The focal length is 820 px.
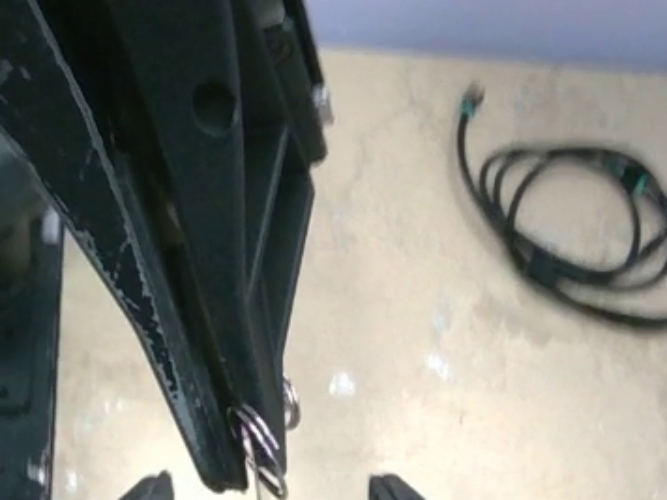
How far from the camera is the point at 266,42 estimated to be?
17.8 centimetres

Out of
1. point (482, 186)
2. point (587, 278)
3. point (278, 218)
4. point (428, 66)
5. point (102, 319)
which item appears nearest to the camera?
point (278, 218)

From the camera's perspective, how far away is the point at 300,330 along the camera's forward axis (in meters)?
0.546

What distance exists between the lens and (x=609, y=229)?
0.671 m

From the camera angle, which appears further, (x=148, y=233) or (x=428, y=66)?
(x=428, y=66)

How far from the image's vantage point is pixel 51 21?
5.53 inches

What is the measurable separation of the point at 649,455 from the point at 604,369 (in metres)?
0.067

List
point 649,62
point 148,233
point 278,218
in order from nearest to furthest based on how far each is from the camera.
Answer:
point 148,233 → point 278,218 → point 649,62

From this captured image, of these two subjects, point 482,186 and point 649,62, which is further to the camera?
point 649,62

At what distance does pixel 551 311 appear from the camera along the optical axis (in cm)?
60.4

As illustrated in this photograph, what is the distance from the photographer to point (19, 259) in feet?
1.588

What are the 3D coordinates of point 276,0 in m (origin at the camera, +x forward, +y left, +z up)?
(0.179, 0.013, 0.053)

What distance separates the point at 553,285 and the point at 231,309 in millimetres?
488

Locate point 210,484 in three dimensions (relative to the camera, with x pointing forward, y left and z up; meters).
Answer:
(0.171, 0.027, -0.051)

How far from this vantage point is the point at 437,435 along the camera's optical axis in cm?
51.8

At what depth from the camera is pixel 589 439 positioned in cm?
54.2

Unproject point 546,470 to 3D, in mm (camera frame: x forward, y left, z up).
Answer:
(520, -136, -142)

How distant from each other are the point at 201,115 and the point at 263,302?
0.054 meters

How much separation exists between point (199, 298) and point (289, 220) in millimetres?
48

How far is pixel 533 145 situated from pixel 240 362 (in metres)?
0.594

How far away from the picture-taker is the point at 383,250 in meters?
0.607

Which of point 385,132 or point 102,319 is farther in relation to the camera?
point 385,132

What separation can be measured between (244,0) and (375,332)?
41.2cm
